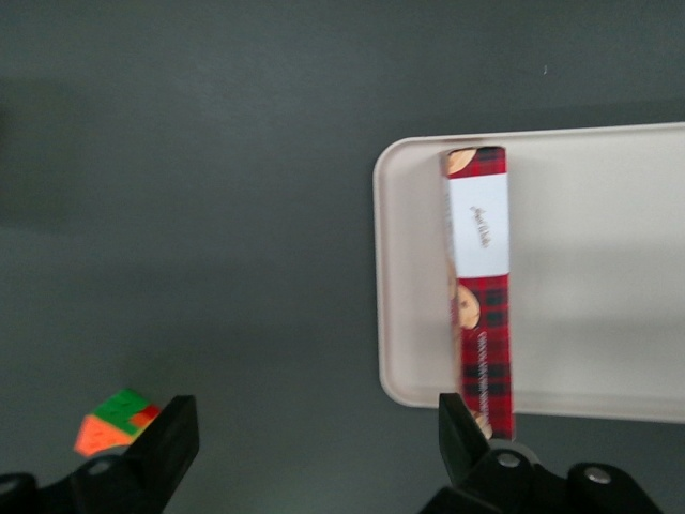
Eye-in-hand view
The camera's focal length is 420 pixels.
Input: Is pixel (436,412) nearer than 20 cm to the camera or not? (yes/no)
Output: No
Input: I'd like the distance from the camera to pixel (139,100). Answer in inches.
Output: 16 in
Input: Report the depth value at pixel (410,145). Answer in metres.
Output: 0.37 m
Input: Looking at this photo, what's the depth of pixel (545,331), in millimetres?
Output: 390 mm
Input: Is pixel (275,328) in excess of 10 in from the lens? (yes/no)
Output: Yes
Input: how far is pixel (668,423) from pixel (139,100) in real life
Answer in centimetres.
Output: 60 cm
